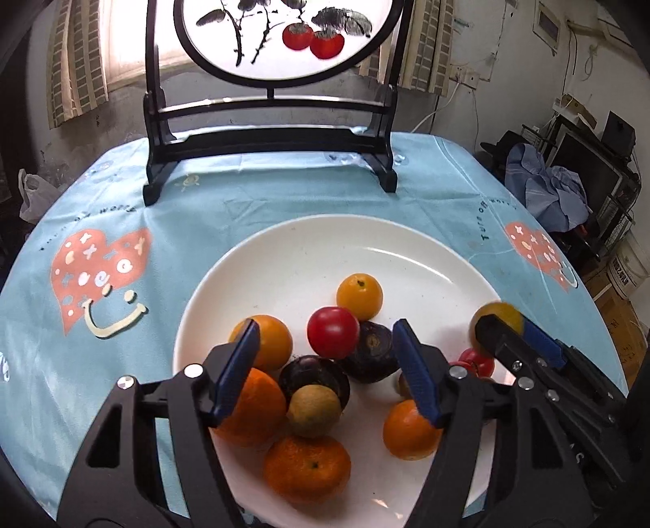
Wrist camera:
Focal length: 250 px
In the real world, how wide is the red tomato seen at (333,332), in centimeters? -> Approx. 3.0 cm.
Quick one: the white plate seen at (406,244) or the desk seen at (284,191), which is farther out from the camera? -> The desk.
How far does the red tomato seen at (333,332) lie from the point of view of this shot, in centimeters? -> Approx. 13.2 cm.
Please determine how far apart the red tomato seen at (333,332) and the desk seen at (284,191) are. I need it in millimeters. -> Approx. 218 mm.
